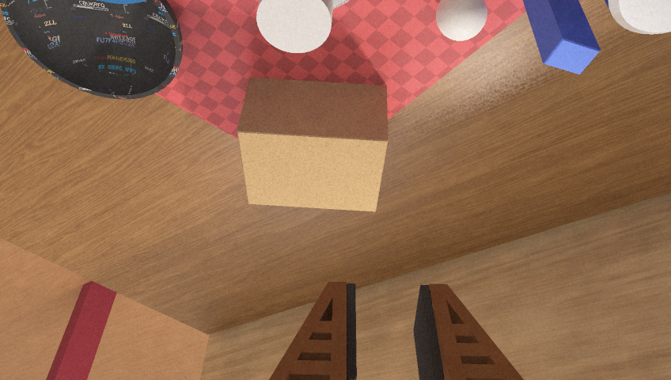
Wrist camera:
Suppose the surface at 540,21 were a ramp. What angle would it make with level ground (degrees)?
Around 90°.

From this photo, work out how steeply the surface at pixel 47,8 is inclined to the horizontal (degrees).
Around 30°.

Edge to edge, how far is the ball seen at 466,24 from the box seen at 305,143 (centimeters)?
Around 8.1 centimetres.

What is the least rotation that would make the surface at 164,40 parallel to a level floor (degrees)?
Around 35°.

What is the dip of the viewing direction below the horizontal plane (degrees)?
Around 38°.

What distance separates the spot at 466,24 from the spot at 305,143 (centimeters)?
Around 15.8 centimetres.

